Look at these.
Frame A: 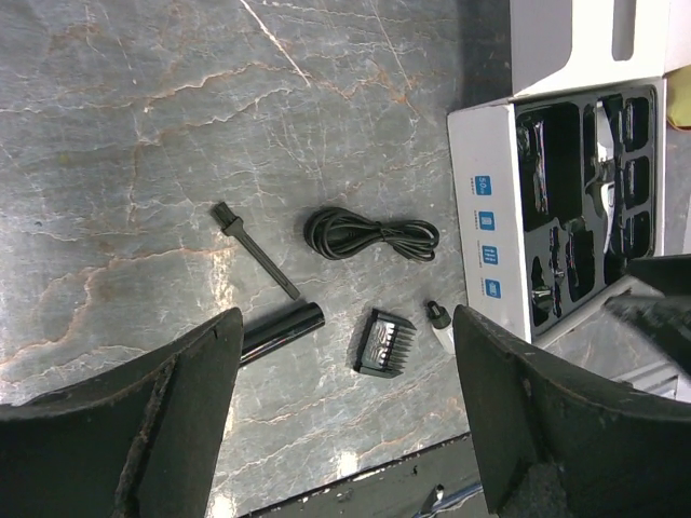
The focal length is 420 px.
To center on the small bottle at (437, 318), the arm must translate right.
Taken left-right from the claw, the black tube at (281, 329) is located 4.3 centimeters left.
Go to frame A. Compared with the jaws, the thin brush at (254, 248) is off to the left.
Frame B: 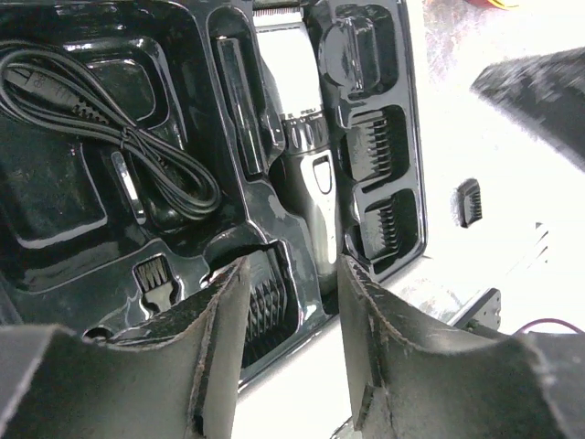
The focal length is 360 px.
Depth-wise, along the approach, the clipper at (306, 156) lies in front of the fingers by 7.8 centimeters.
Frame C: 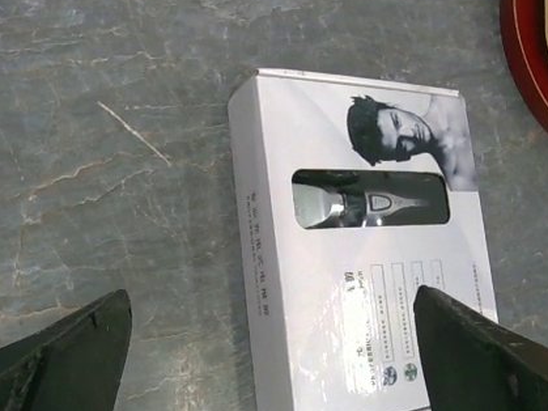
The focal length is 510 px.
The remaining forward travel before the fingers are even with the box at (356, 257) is 15.4 centimeters.
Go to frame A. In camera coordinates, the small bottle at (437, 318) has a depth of 34.9 centimeters.
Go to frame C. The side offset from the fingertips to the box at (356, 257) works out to 6.1 centimeters right.
